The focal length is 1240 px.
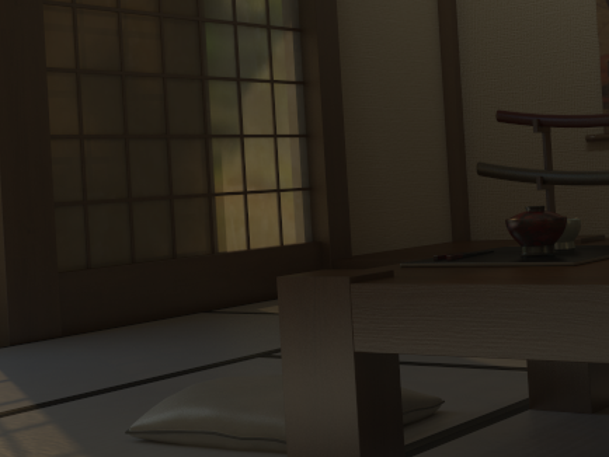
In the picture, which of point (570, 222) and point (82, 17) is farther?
point (82, 17)

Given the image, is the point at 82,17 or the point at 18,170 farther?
the point at 82,17

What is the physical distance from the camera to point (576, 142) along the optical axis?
671 centimetres

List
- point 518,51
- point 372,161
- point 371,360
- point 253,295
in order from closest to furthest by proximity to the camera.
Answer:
point 371,360 → point 253,295 → point 372,161 → point 518,51

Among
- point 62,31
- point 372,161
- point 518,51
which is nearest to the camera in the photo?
point 62,31

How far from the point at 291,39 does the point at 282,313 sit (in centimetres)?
404

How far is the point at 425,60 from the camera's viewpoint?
22.5 ft

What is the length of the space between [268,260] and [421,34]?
6.35ft

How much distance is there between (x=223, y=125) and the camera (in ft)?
17.6

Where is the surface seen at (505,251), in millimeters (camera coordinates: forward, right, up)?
(2314, 359, -40)

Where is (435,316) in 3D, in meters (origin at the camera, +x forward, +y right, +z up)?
(1.77, 0.18, -0.12)

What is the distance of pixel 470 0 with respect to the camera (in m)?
6.97

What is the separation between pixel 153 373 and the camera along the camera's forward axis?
3378 millimetres

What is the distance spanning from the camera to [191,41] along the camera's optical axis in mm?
5204

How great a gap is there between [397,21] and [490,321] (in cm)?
505

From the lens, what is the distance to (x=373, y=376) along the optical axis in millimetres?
1896

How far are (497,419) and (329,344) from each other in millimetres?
794

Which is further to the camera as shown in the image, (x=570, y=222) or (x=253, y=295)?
(x=253, y=295)

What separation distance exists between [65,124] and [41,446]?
2.30 metres

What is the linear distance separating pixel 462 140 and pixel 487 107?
9.0 inches

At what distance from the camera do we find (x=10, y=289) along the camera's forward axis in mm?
4188

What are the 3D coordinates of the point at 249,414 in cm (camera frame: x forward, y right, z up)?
(237, -11, -35)

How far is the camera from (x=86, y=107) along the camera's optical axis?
15.3 ft
